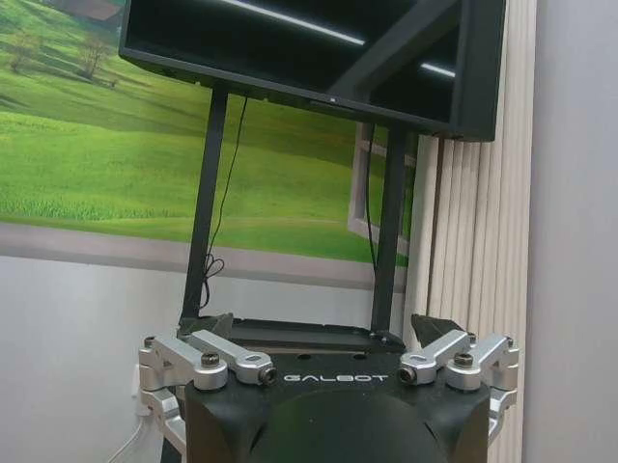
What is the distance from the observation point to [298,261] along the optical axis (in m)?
1.129

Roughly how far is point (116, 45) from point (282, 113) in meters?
0.489

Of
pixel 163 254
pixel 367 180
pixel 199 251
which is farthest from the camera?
pixel 367 180

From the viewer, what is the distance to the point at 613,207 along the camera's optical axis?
37.42 inches

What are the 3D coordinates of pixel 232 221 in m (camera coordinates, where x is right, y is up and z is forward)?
(-0.206, 0.038, 1.090)

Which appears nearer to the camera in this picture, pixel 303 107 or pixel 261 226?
pixel 303 107

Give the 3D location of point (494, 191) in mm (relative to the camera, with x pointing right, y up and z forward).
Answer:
(574, 130, 1127)

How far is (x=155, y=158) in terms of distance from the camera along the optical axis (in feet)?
3.437

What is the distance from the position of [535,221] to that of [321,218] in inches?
26.40

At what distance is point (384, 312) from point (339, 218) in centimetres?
31.0

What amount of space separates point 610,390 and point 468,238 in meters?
0.492

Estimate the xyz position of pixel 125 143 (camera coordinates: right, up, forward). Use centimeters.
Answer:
(-49.0, 25.2, 103.0)

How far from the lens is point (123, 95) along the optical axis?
103.3cm

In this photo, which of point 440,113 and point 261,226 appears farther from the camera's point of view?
point 261,226

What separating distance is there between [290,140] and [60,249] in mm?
697

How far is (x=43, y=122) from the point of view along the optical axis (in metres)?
0.987

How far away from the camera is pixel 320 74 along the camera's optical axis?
907 millimetres

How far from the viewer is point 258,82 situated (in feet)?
2.846

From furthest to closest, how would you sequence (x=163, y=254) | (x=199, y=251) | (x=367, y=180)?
(x=367, y=180) → (x=163, y=254) → (x=199, y=251)

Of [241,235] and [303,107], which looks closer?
[303,107]

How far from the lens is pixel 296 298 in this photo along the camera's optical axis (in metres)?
1.125

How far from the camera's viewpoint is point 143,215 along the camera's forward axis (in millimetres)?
1035

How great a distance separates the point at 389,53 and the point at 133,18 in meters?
0.601
